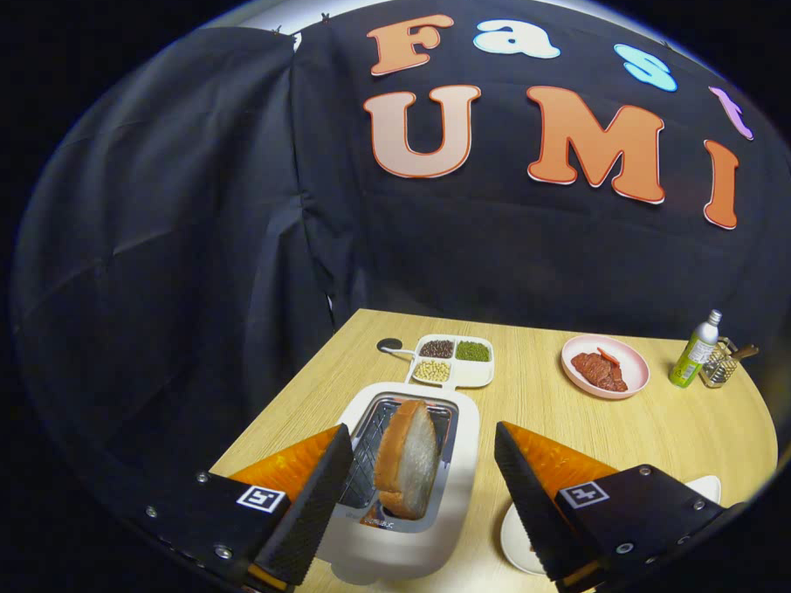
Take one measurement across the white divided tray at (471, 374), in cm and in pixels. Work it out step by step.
True span ≈ 15.4 cm
Opposite edges: (413, 358), (494, 366)
Apparent span = √((494 − 413)² + (366 − 358)²) = 81 px
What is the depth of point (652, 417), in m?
0.366
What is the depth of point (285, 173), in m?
0.688
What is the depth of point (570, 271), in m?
0.684
